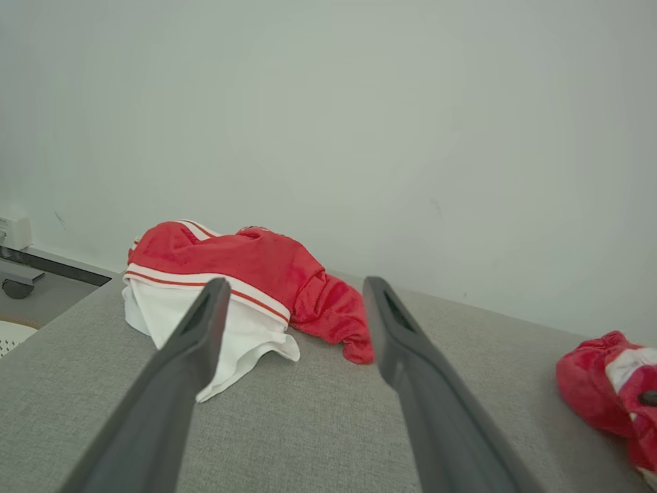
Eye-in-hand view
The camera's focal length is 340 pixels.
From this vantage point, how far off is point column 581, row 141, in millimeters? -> about 624 millimeters
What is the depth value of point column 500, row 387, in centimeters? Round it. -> about 31 centimeters
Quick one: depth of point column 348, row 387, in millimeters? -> about 268 millimeters
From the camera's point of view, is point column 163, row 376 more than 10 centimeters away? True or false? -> false
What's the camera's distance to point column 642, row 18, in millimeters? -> about 549 millimeters
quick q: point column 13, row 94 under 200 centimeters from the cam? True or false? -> true
